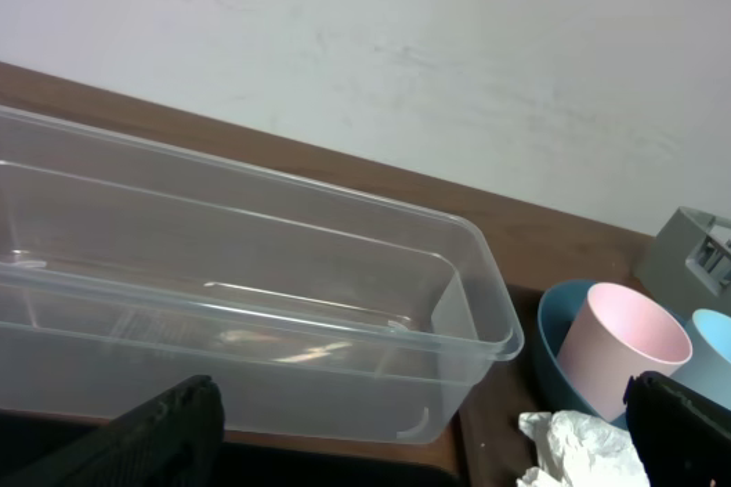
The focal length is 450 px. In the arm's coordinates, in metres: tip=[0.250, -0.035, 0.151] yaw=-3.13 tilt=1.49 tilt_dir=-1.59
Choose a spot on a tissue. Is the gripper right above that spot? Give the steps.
Tissue: at (585, 453)
Spot straight below the gripper: below the picture
Offset right in the picture ≈ 0.147 m
Offset up in the picture ≈ 0.095 m
Picture right, in the arm's axes = (cos(yaw), sin(yaw)) = (cos(-3.13), sin(-3.13)) = (-1.000, -0.012)
Picture up, in the arm's axes = (-sin(yaw), cos(yaw)) = (0.012, -1.000)
Move = offset right × picture right + offset up × picture up = 0.147 × (-1.000, -0.012) + 0.095 × (0.012, -1.000) = (-0.146, -0.097) m
New position = tip + move = (0.250, -0.035) + (-0.146, -0.097) = (0.104, -0.132) m
Length of the move = √((-0.146)² + (-0.097)²) = 0.175 m
Lined up (within 0.02 m)? 0.175 ≥ 0.02, so no
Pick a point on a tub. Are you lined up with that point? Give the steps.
Tub: at (224, 321)
Spot straight below the gripper: below the picture
Offset right in the picture ≈ -0.060 m
Offset up in the picture ≈ 0.080 m
Picture right, in the arm's axes = (cos(yaw), sin(yaw)) = (cos(-3.13), sin(-3.13)) = (-1.000, -0.012)
Picture up, in the arm's axes = (-sin(yaw), cos(yaw)) = (0.012, -1.000)
Move = offset right × picture right + offset up × picture up = -0.060 × (-1.000, -0.012) + 0.080 × (0.012, -1.000) = (0.061, -0.079) m
New position = tip + move = (0.250, -0.035) + (0.061, -0.079) = (0.311, -0.114) m
Length of the move = √(0.061² + (-0.079)²) = 0.100 m
Lined up (within 0.02 m)? 0.100 ≥ 0.02, so no
